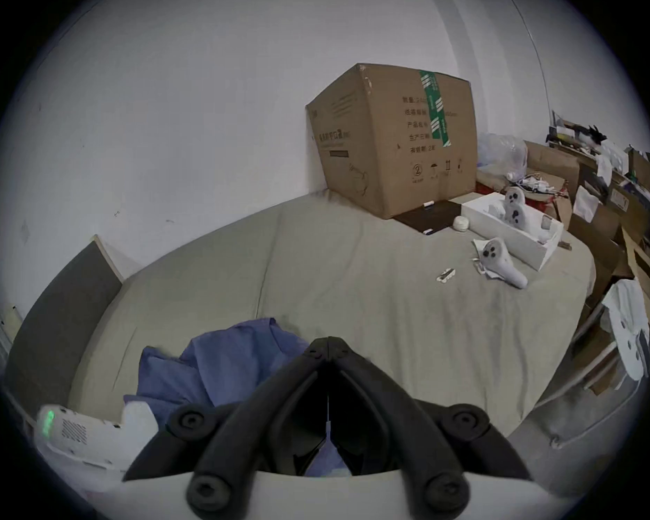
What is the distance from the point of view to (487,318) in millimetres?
249

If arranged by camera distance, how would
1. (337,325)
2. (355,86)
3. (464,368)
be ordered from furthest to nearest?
(355,86) → (337,325) → (464,368)

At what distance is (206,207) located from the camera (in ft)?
3.069

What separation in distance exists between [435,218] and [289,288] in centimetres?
48.0

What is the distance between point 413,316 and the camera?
0.303 meters

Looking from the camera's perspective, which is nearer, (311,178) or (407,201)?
(407,201)

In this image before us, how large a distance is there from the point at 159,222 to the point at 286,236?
84.7cm

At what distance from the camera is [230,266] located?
58.9cm

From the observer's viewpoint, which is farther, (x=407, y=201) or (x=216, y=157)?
(x=216, y=157)

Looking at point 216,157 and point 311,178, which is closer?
point 216,157

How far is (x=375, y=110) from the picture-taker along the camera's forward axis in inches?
17.12

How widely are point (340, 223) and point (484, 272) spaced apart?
0.460 metres

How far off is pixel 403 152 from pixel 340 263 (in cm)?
39.6

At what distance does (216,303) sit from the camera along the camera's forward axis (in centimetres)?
45.2

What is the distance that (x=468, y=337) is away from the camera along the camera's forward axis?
0.784 ft

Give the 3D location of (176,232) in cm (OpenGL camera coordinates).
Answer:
(-85.7, 15.9, -92.4)

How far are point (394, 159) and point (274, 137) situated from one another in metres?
0.686

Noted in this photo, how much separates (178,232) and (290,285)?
926 mm

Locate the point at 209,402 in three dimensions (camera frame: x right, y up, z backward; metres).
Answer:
(-0.184, -0.226, -0.224)

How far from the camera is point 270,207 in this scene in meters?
1.034

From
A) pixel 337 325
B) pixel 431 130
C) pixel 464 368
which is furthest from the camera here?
pixel 431 130

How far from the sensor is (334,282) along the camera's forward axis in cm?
42.1

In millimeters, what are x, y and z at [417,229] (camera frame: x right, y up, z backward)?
(263, 87, -521)
